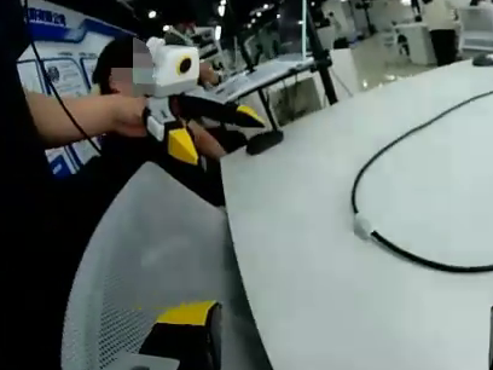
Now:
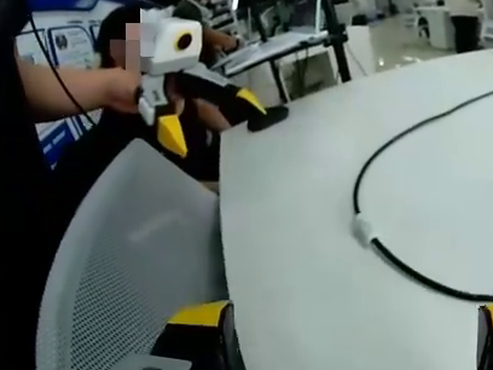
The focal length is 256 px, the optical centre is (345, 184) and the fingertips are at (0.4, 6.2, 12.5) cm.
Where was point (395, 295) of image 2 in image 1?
[396, 280]
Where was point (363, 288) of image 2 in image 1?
[367, 275]
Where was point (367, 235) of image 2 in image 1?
[366, 230]
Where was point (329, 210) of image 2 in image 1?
[331, 213]
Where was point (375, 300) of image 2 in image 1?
[378, 284]
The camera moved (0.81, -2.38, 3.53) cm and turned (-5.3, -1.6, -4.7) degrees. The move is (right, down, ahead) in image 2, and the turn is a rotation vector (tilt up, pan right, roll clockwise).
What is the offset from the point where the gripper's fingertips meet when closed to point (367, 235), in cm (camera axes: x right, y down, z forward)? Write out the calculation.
Same point in image 1: (366, 230)
Lens distortion: small
Corrected for the turn = (366, 230) rotated by (5.3, 1.6, 4.7) degrees = (370, 208)
Shift in y = 208 - 235 = -27 px
Pixels from centre = 208 - 184 = 24 px
Depth = (focal length * move down - pixels from centre * move ahead) / shift = (256 * (-2.38) - 24 * 3.53) / (-27) = (-609.28 - 84.72) / (-27) = -694 / (-27) = 25.7 cm
Right of the camera = (x - centre x) * depth / focal length = (367 - 345) * 25.7 / 256 = 2.2 cm
Down from the camera = (y - centre y) * depth / focal length = (235 - 184) * 25.7 / 256 = 5.1 cm
Offset = (right, down, depth) - fingertips = (2.2, 5.1, 25.7) - (0.4, 6.2, 12.5) = (1.8, -1.1, 13.2) cm
Between the fingers? no
